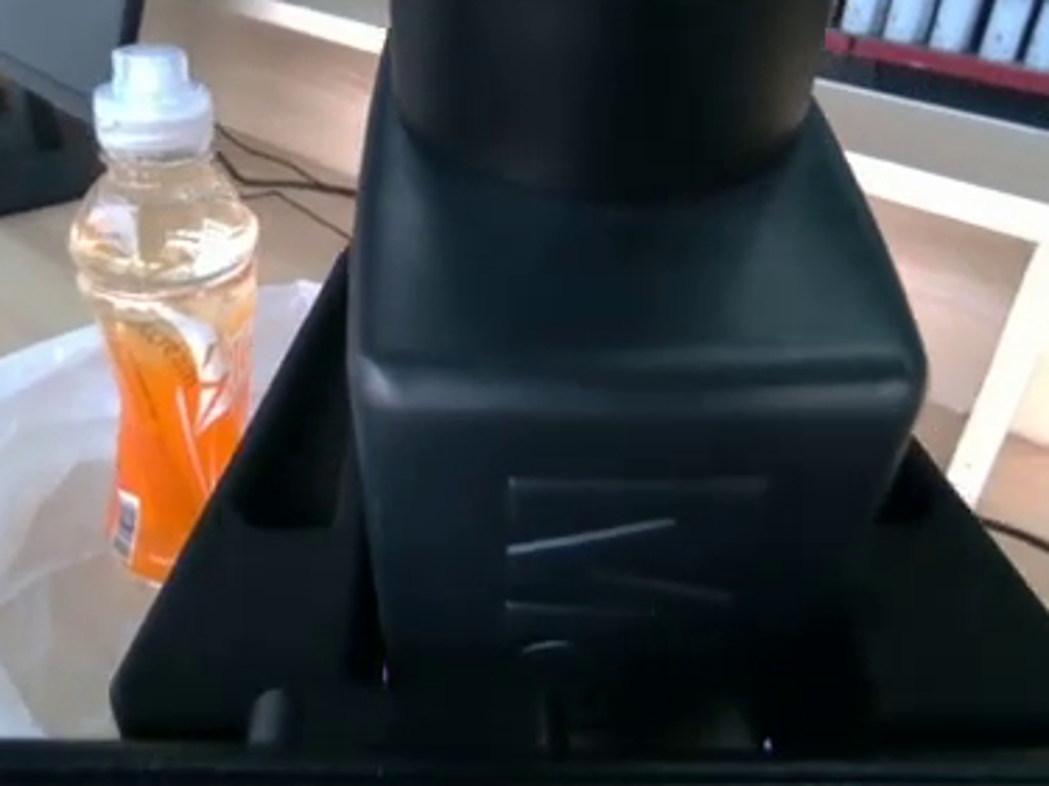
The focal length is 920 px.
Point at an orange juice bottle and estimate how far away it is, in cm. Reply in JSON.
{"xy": [163, 227], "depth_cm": 30.4}
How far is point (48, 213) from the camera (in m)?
0.709
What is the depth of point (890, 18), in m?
1.757
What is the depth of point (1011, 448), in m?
0.505
